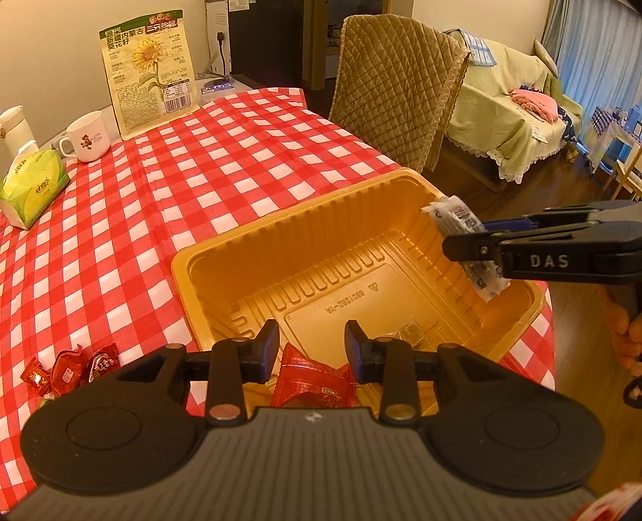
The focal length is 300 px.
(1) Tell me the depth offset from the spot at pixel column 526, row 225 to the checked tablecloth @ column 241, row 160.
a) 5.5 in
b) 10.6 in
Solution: b
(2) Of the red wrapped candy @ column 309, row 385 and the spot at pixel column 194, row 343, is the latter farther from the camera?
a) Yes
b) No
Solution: a
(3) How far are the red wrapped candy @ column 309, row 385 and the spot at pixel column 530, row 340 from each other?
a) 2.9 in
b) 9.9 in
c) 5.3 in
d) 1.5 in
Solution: b
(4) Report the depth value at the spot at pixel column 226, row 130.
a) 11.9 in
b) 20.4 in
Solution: b
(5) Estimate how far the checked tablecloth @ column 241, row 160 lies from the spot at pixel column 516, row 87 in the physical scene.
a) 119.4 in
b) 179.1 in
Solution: a
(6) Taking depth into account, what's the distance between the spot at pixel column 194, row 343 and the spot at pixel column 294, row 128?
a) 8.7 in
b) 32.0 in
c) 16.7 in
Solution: c
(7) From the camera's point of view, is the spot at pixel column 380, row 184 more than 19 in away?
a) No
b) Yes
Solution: a
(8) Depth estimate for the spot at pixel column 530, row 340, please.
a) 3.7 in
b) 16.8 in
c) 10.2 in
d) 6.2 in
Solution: c
